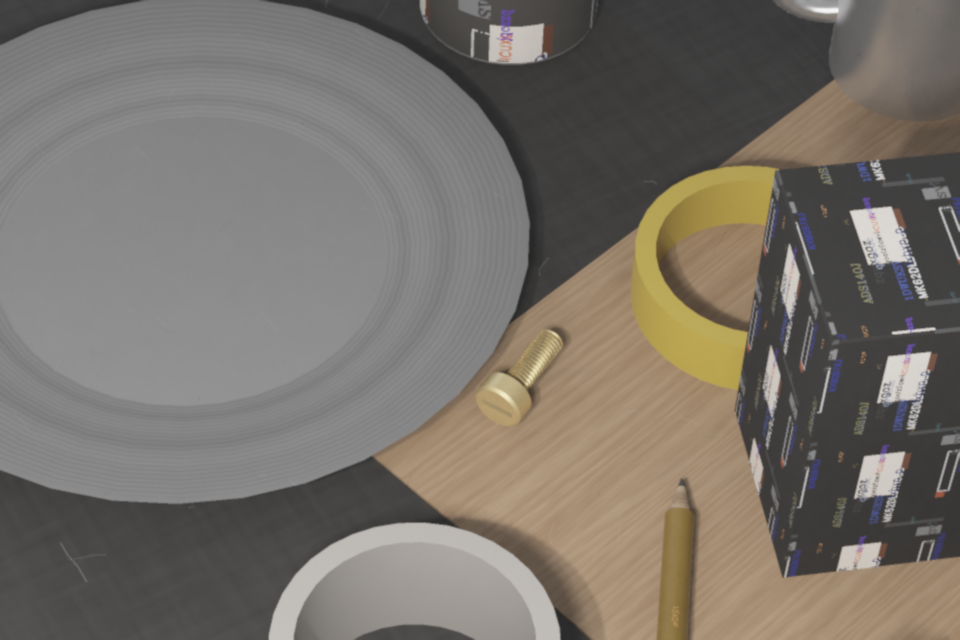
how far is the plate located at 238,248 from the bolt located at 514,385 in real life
12.9 cm
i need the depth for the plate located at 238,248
92.6 cm
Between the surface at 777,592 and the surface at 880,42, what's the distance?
24.4 cm
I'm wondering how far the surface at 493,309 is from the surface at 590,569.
10.9 cm
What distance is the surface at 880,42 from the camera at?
96.1 cm
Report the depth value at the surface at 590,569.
84.0 cm
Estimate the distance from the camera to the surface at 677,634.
81.2 cm
